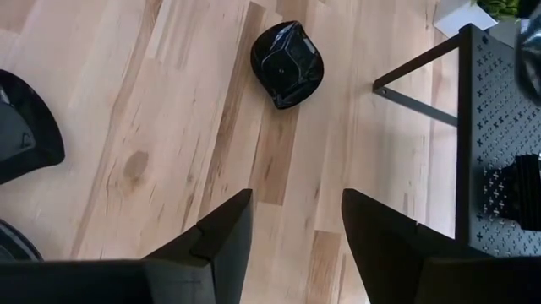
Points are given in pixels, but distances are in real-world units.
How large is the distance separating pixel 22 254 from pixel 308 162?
10.44 inches

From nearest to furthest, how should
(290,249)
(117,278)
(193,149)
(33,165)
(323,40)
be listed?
(117,278)
(33,165)
(193,149)
(290,249)
(323,40)

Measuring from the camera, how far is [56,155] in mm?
212

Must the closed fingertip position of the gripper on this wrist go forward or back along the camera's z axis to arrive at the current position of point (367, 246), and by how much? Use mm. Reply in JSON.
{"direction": "back", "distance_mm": 26}

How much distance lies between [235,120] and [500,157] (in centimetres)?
25.6

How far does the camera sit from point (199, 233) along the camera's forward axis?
6.9 centimetres

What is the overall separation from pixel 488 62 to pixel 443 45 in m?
0.04

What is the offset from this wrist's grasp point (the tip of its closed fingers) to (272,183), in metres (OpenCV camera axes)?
(-0.014, 0.016, 0.195)

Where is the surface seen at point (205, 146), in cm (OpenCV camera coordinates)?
(-7.2, -0.6, 28.2)

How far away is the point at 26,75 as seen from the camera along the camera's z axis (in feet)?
0.76

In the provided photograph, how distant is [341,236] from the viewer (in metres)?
0.33

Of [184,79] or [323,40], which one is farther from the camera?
[323,40]

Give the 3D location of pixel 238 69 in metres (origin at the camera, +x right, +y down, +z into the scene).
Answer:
(-0.042, -0.093, 0.309)

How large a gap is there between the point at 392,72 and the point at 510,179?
17.5cm

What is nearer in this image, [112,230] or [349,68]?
[112,230]

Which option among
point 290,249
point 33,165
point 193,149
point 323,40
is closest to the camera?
point 33,165

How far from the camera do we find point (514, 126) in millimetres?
265

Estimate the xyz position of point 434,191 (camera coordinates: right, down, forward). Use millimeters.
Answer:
(235, 58, 403)

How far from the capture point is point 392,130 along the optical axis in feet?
1.27

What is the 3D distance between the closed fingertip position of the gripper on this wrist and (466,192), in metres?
0.19

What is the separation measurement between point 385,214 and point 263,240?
0.23m

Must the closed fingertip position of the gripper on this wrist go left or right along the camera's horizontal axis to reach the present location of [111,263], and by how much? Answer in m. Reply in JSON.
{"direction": "left", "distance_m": 0.032}

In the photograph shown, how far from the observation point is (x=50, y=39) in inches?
9.49

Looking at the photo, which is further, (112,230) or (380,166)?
(380,166)

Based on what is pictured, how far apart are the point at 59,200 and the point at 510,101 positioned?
1.395 feet

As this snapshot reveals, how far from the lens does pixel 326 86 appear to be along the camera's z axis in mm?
354

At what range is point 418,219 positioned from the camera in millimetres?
382
